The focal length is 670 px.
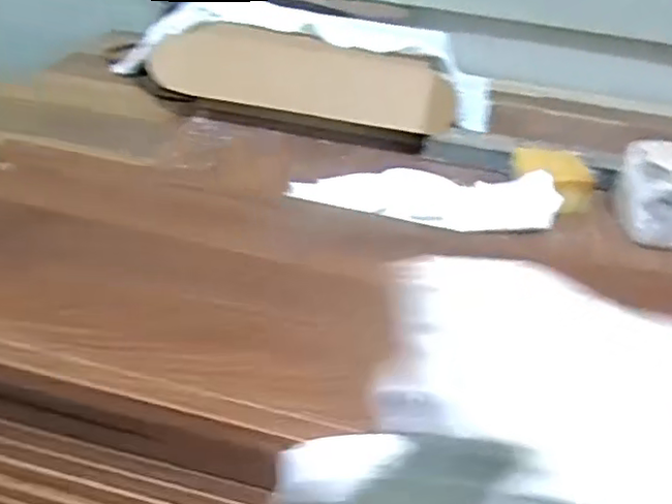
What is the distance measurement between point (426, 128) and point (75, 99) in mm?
549

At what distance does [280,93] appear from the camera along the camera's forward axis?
1005 millimetres

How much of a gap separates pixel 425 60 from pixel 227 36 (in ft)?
1.011

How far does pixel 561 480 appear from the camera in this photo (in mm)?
191

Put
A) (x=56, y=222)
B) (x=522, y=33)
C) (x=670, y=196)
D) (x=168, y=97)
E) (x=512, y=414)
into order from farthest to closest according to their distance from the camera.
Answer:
(x=522, y=33), (x=168, y=97), (x=670, y=196), (x=56, y=222), (x=512, y=414)

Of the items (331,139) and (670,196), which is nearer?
(670,196)

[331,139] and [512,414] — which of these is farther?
[331,139]

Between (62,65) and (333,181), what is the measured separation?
1.919 feet

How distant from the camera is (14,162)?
48.2 centimetres

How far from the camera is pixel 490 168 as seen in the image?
3.186ft

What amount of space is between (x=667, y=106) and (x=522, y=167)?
829mm

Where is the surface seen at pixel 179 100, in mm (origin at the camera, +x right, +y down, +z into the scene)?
(-249, -241, 1059)

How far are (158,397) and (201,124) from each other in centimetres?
74.8

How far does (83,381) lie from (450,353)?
0.612 ft

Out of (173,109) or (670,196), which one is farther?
(173,109)

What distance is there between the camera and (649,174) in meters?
0.830

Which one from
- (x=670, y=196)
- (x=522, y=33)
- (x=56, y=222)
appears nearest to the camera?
(x=56, y=222)

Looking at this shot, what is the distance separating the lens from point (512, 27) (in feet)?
5.225

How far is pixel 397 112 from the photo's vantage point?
97.4 centimetres

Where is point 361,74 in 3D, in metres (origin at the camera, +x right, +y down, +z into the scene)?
(0.038, -0.267, 1.000)

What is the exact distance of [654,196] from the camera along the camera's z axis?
2.692 feet

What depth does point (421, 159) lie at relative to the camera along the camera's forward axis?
98.0 cm

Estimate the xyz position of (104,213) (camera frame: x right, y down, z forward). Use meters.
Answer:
(-0.162, -0.027, 0.465)
